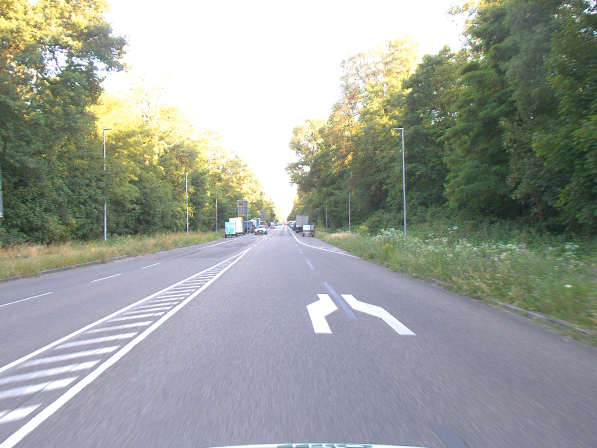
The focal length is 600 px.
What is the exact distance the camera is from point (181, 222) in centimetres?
7356

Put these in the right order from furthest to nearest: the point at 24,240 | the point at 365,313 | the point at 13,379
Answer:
the point at 24,240, the point at 365,313, the point at 13,379

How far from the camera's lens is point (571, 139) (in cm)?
2042

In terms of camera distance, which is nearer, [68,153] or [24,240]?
[24,240]

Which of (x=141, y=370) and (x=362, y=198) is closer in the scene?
(x=141, y=370)

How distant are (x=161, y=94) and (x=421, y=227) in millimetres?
37666

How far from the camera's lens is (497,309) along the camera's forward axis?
39.0ft

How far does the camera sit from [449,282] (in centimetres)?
1567

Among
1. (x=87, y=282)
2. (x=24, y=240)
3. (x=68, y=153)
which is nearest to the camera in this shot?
(x=87, y=282)

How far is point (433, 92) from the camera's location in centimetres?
5760

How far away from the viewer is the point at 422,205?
4963 centimetres

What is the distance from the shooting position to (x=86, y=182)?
140 ft

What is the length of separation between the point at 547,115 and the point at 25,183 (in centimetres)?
2772

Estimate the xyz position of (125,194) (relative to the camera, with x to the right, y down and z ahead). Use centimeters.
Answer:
(-1457, -239, 5054)

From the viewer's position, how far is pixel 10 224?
32505mm

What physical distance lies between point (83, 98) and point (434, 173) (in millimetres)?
28909

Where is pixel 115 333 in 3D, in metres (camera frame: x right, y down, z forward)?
(-2.67, 1.53, 8.79)

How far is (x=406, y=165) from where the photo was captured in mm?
50555

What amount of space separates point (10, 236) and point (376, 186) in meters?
50.3

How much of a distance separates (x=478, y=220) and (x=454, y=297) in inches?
767

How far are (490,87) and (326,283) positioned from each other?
15.9 metres

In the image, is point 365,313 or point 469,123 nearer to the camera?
point 365,313

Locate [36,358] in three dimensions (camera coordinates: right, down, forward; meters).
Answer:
(-3.19, 1.56, 7.32)
